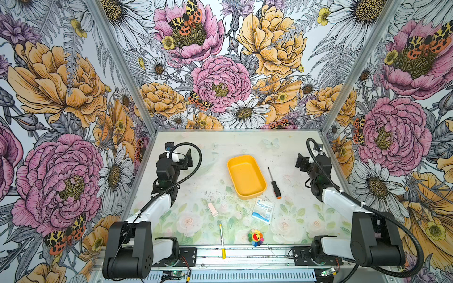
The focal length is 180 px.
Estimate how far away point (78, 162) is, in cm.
66.1
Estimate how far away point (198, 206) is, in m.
0.901
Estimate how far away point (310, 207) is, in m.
0.903
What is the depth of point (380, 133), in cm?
81.1
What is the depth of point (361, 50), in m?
0.876
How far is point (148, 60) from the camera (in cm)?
91.4
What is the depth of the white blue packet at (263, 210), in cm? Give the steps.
Opposite edges: (260, 220), (266, 199)
Real size ≈ 10.4 cm
Apparent size = √((266 − 260)² + (220 − 199)²) = 22 px
Distance = focal length × real size ÷ apparent size = 180 × 10.4 ÷ 22 = 85.1 cm
